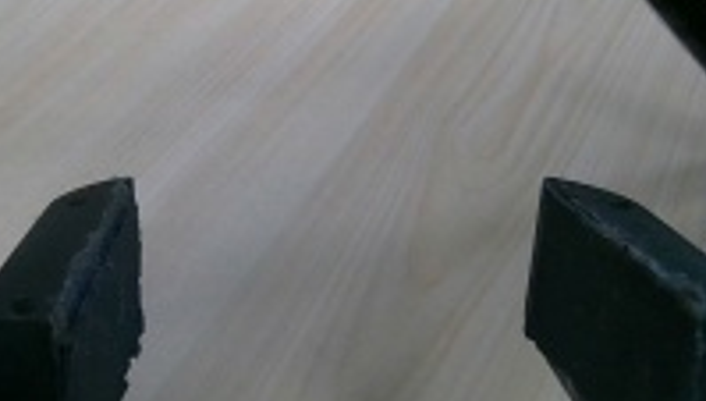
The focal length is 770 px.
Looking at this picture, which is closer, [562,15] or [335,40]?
[335,40]

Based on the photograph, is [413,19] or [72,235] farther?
[413,19]

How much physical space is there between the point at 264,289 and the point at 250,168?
3.9cm

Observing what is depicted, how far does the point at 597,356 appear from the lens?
9.3cm

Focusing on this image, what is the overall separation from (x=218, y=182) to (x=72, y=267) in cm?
13.0

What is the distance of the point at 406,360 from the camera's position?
0.593 feet

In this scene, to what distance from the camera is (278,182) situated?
209 mm

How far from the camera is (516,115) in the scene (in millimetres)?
242

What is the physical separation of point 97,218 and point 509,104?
17.7cm

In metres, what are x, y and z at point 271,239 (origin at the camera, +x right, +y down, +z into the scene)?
(-0.021, 0.010, 0.197)

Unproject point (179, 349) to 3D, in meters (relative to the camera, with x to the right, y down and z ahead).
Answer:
(-0.040, 0.034, 0.173)

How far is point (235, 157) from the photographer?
0.212m

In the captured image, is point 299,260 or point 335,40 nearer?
point 299,260

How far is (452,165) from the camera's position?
223 millimetres

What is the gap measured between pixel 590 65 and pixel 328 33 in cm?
8.7

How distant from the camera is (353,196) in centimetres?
21.0

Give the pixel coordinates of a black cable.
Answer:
[690,12]

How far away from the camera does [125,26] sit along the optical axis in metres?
0.241
